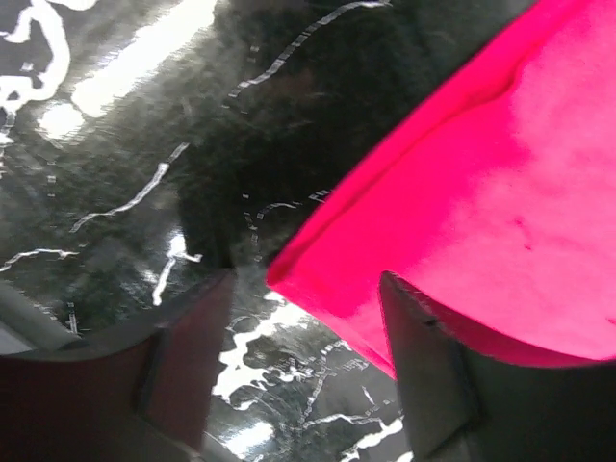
[request] If we only count the gripper's forward direction, how far is the magenta cloth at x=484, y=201 from the fingertips (centimetres)? Return JSON.
[reply] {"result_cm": 2.4}
[request] For the next grasp on the magenta cloth, shift left or shift right? Return JSON.
[reply] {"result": "right"}
